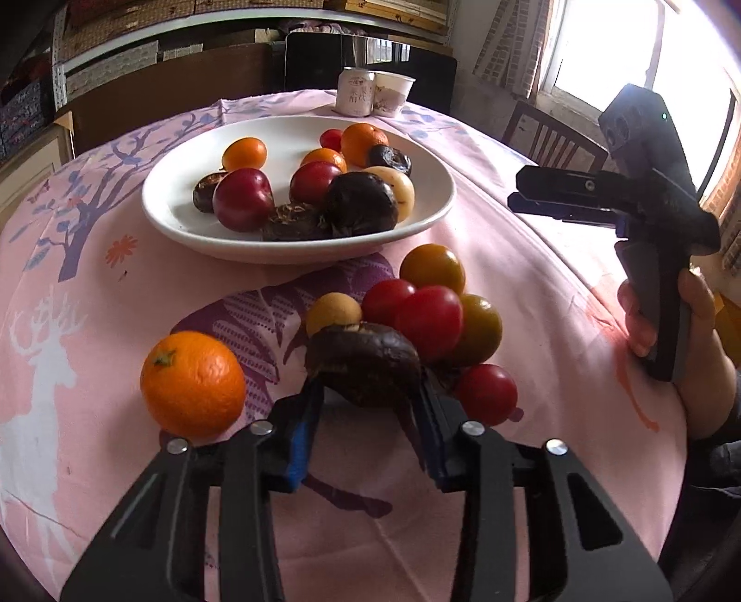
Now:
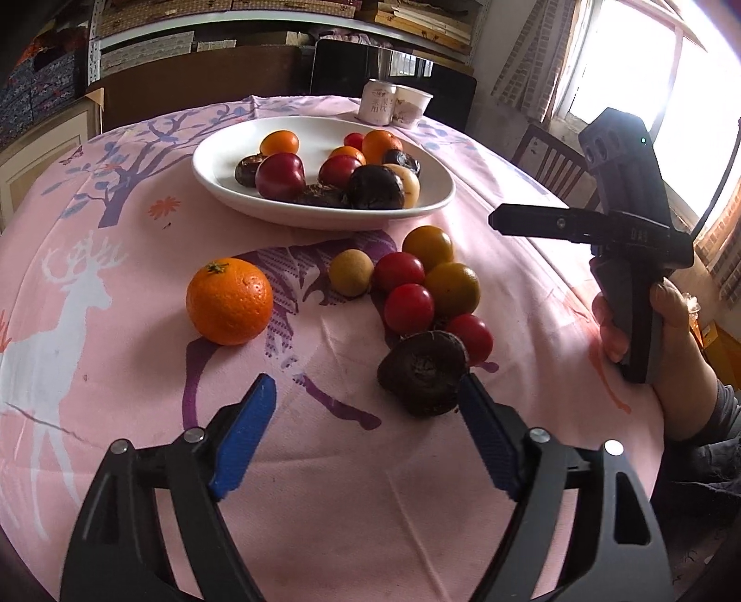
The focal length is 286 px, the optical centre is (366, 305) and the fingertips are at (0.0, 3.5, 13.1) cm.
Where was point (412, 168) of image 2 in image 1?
[402, 166]
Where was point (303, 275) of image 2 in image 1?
[281, 328]
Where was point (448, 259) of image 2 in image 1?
[458, 287]
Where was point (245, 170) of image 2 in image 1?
[203, 194]
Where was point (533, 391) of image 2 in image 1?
[561, 434]
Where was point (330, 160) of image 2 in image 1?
[302, 170]
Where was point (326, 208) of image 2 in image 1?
[298, 241]
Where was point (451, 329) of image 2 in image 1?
[471, 385]
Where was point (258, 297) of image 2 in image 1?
[220, 389]
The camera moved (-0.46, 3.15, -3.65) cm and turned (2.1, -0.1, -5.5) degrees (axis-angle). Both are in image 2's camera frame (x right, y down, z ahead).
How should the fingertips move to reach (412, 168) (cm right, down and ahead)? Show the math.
Match in image 1: (402, 166)
Lens distortion: too large to triangulate
Depth: about 27.0 cm
Right of the camera: about 4.8 cm
Down from the camera: about -14.2 cm
From the fingertips = (right, down, depth) - fingertips = (4.8, -14.2, 27.0) - (0.0, 3.5, 13.1) = (4.8, -17.7, 13.9) cm
Would closing now pinch that exact spot? no
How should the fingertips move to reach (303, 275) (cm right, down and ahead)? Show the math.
Match in image 1: (281, 328)
Lens distortion: small
Corrected for the turn = (281, 328) rotated by (-2.1, 0.1, 5.5) degrees = (279, 330)
Disparity in y = 330 - 275 = 55 px
Pixels from centre = 330 - 305 = 25 px
Depth = (focal length * move down - pixels from centre * move ahead) / disparity = (286 * 3.15 - 25 * (-3.65)) / 55 = (900.9 - (-91.25)) / 55 = 992.15 / 55 = 18.0 cm
Right of the camera = (x - centre x) * depth / focal length = (303 - 366) * 18.0 / 286 = -4.0 cm
Down from the camera = (y - centre y) * depth / focal length = (275 - 305) * 18.0 / 286 = -1.9 cm
From the fingertips = (right, down, depth) - fingertips = (-4.0, -1.9, 18.0) - (0.0, 3.5, 13.1) = (-4.0, -5.4, 4.9) cm
Would closing now pinch that exact spot? no
